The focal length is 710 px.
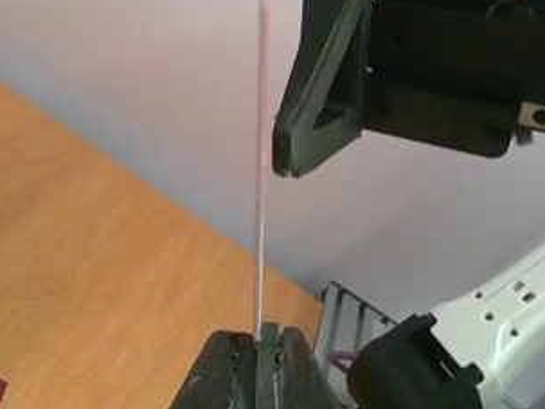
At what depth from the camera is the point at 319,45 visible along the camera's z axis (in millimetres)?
189

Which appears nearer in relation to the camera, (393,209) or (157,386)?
(157,386)

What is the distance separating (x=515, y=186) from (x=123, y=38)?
455 millimetres

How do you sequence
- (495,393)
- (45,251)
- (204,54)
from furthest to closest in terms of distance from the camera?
(204,54)
(45,251)
(495,393)

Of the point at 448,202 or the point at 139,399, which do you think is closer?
the point at 139,399

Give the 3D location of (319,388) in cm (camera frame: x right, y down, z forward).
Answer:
(0.5, 1.9, 7.8)

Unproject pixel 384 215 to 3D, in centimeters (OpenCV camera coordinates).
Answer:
(12.4, 1.1, 79.7)

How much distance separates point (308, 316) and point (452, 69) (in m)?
0.552

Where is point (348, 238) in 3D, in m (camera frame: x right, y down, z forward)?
(0.085, 0.037, 0.814)

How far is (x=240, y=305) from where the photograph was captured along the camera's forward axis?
2.284ft

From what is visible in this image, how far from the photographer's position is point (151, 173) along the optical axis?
0.809m

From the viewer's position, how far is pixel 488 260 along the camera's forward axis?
79.4 centimetres

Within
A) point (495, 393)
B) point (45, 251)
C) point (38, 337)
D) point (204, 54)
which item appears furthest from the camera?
point (204, 54)

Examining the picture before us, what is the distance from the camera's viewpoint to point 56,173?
697mm

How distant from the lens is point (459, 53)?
22.4cm

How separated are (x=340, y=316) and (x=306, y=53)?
0.624 metres

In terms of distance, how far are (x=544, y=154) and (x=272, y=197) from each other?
294 mm

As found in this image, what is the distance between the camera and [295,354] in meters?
0.086

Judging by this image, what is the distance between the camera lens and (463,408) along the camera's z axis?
1.534ft

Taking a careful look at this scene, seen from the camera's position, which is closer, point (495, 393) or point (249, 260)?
point (495, 393)

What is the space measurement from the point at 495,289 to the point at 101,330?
0.294 meters

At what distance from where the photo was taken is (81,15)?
76.7 centimetres

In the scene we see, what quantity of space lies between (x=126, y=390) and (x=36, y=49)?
441mm
